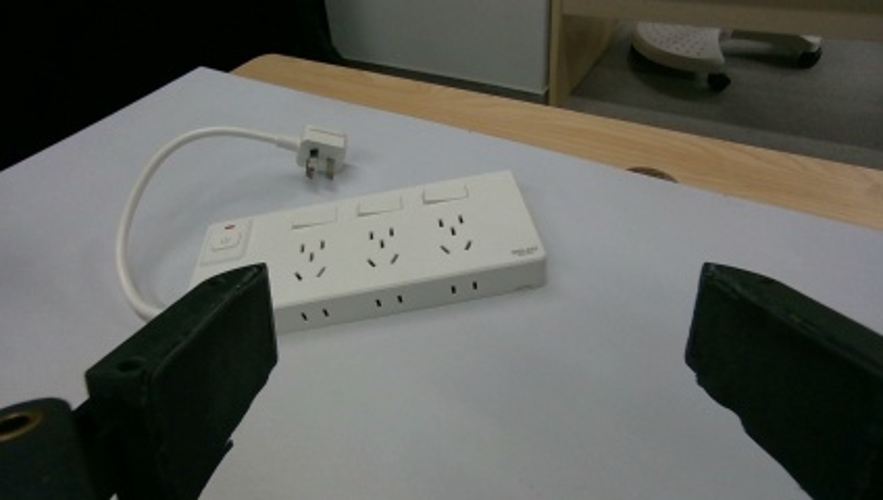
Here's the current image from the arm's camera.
To fit around the plug, the fingers should spread 3 centimeters.
Measured from the camera, the power strip is 27 centimeters away.
From the viewpoint of this photo, the plug is 35 centimeters away.
